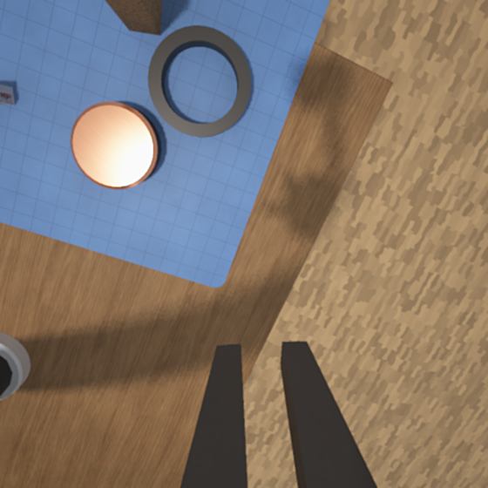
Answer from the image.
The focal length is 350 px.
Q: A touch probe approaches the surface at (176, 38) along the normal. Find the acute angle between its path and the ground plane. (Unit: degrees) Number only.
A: 90
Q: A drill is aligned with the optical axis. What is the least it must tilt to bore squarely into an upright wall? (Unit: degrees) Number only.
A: 73
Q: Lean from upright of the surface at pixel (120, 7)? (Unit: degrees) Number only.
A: 0
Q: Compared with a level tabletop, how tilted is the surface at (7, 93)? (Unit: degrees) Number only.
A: 90
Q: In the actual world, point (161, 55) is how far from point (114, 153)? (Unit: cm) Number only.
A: 10
